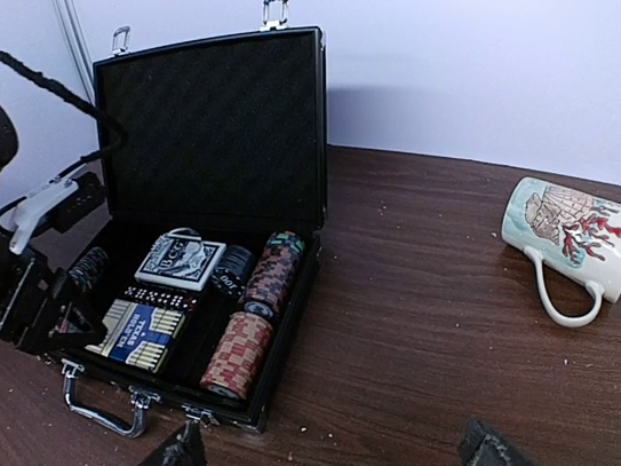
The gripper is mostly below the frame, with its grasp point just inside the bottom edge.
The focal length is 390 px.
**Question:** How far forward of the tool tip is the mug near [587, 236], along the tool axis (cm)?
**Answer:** 21.0 centimeters.

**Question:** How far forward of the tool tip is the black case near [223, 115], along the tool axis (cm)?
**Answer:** 34.9 centimeters.

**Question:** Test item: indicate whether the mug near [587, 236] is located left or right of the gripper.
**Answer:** Right.

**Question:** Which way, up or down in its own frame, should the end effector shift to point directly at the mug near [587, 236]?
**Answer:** Down.

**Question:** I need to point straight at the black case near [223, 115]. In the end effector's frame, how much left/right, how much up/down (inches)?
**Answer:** Left by 4.5 inches / up by 2.0 inches.

